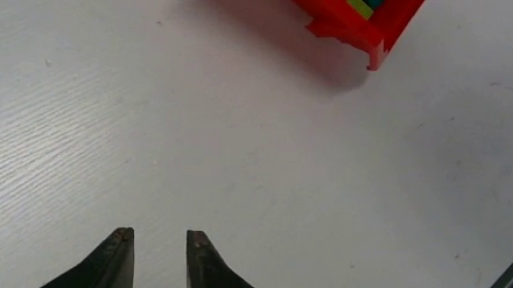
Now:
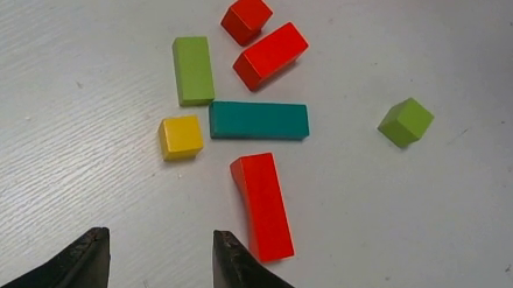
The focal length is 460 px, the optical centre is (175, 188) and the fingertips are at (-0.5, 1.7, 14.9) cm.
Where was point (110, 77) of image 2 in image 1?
[81, 57]
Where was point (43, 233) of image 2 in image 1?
[9, 222]
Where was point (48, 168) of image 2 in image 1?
[14, 152]
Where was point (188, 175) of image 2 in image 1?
[163, 162]
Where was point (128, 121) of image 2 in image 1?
[100, 104]
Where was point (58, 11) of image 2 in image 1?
out of view
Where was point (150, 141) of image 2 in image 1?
[124, 126]
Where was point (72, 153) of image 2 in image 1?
[41, 136]
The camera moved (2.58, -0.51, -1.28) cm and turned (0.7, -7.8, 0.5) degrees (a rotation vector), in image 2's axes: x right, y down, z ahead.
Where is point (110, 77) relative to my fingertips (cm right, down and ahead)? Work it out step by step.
Match in image 1: (81, 57)
Lens distortion: small
With the camera's turn undone = (81, 57) rotated by (-0.7, 7.8, -0.5) degrees = (144, 66)
Disparity in x = 144 - 110 = 34 px
Pixels from centre = 144 - 175 = -31 px
Depth = (focal length × move right - pixels from centre × move ahead) / disparity = (460 × 2.58 - (-31) × (-1.28)) / 34 = (1186.8 - 39.68) / 34 = 1147.12 / 34 = 33.7 cm
Right of the camera = (x - centre x) × depth / focal length = (110 - 175) × 33.7 / 460 = -4.8 cm
Down from the camera = (y - centre y) × depth / focal length = (77 - 188) × 33.7 / 460 = -8.1 cm
From the fingertips = (right, down, depth) - fingertips = (-4.8, -8.1, 33.7) - (-0.5, 1.7, 14.9) = (-4.3, -9.8, 18.8) cm
Is that point where the fingertips would close? no
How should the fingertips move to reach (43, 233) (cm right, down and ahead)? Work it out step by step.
Match in image 1: (9, 222)
Lens distortion: small
With the camera's turn undone = (9, 222) rotated by (-0.7, 7.8, -0.5) degrees = (77, 227)
Disparity in x = 77 - 43 = 34 px
Pixels from centre = 77 - 175 = -98 px
Depth = (focal length × move right - pixels from centre × move ahead) / disparity = (460 × 2.58 - (-98) × (-1.28)) / 34 = (1186.8 - 125.44) / 34 = 1061.36 / 34 = 31.2 cm
Right of the camera = (x - centre x) × depth / focal length = (43 - 175) × 31.2 / 460 = -9.0 cm
Down from the camera = (y - centre y) × depth / focal length = (233 - 188) × 31.2 / 460 = 3.1 cm
From the fingertips = (right, down, depth) - fingertips = (-9.0, 3.1, 31.2) - (-0.5, 1.7, 14.9) = (-8.5, 1.4, 16.3) cm
Is that point where the fingertips would close? no
